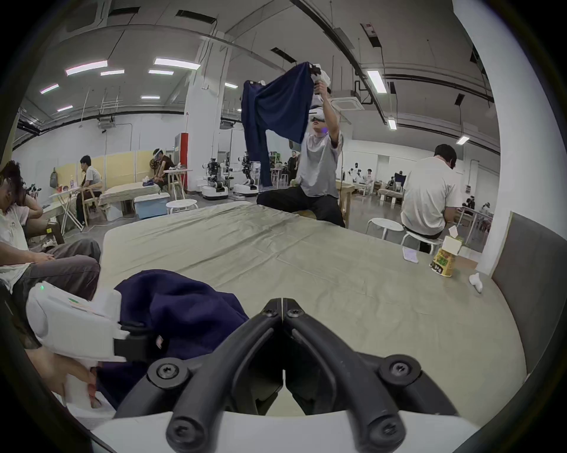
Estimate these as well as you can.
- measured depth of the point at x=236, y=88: 6.500 metres.
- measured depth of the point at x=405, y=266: 0.560 metres.
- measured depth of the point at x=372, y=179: 7.280 metres.
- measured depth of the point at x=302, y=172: 1.344 metres.
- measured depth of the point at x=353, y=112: 6.959 metres.
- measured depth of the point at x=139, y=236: 0.623 metres.
